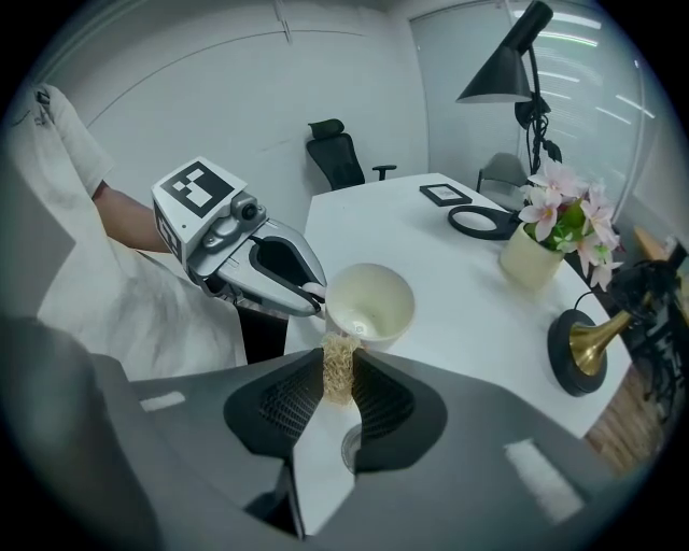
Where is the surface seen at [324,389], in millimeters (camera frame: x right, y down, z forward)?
(-14, 87, 104)

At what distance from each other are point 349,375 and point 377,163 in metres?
2.038

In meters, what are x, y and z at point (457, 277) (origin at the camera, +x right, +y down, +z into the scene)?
(0.191, 0.011, 0.242)

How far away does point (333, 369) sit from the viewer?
10.2 centimetres

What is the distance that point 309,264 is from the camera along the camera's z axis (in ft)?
0.565

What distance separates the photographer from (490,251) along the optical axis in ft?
0.854

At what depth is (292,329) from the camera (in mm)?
243

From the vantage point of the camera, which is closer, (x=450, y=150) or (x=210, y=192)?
(x=210, y=192)

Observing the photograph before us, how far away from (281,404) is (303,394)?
0.074 feet

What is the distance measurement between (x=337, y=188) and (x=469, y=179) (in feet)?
5.059

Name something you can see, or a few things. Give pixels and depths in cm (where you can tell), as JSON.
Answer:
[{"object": "tan loofah scrubber", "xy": [338, 368], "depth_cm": 10.2}, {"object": "cup", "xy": [370, 304]}]

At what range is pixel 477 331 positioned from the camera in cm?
17.4

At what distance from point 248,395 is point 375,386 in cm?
6.3

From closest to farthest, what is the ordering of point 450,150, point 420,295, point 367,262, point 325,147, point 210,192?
point 210,192 → point 420,295 → point 367,262 → point 325,147 → point 450,150

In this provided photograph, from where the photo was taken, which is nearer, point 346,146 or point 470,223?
point 470,223

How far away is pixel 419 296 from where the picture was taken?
0.235 metres

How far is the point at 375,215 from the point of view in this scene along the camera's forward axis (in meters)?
0.437

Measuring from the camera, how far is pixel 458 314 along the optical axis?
0.652ft
